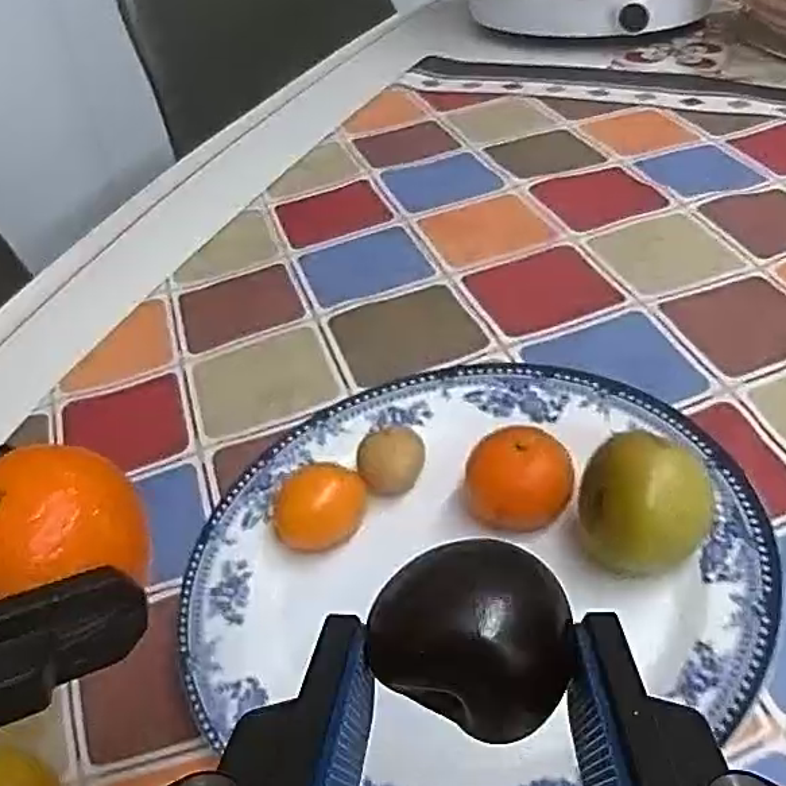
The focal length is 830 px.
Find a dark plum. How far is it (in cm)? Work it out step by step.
Pixel: (475, 657)
Edge pixels: (432, 711), (525, 552)
Size in the image = sqrt((525 - 432)**2 + (711 - 552)**2) = 184 px
True size ~ 2.6 cm
Distance from the camera = focal length * true size / size in the image = 830 * 2.6 / 184 = 11.7 cm
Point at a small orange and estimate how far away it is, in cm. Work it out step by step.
Pixel: (320, 506)
Edge pixels: (271, 507), (366, 507)
Size in the image = 366 - 271 = 95 px
True size ~ 3.6 cm
Distance from the camera = focal length * true size / size in the image = 830 * 3.6 / 95 = 31.5 cm
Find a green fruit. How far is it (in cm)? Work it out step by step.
Pixel: (647, 502)
Edge pixels: (646, 430), (646, 577)
Size in the image = 577 - 430 = 147 px
True size ~ 5.0 cm
Distance from the camera = focal length * true size / size in the image = 830 * 5.0 / 147 = 28.2 cm
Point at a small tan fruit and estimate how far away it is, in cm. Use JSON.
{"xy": [391, 459], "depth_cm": 32.4}
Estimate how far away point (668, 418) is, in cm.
33.4
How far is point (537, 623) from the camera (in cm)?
11.2
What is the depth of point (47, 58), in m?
0.963
